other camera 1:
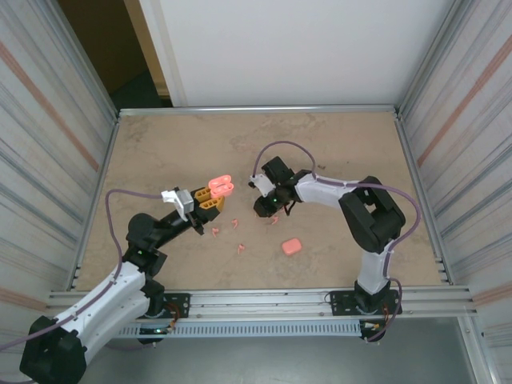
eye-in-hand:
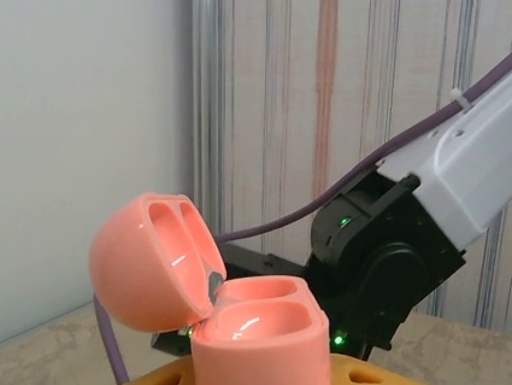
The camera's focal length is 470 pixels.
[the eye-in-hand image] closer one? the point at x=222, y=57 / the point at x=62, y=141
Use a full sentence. Comparing the point at x=222, y=57 with the point at x=62, y=141, the nearer to the camera is the point at x=62, y=141.
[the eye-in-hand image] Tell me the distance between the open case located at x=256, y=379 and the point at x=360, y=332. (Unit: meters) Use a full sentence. Between the open case located at x=256, y=379 and the point at x=360, y=332, the distance is 0.204 meters.
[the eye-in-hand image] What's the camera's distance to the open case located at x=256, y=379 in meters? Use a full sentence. In camera coordinates, the open case located at x=256, y=379 has a depth of 0.062 meters.
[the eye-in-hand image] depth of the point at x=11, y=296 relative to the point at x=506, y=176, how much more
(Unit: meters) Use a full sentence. The front-to-back separation from the point at x=506, y=176 back to the point at x=11, y=296 is 0.465 meters.
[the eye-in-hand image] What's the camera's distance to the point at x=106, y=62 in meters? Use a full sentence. Seen from the camera, the point at x=106, y=62 lies at a depth of 0.813 meters.
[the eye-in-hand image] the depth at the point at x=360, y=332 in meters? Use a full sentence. Along the camera's viewing axis, the point at x=360, y=332 is 0.251 meters out.
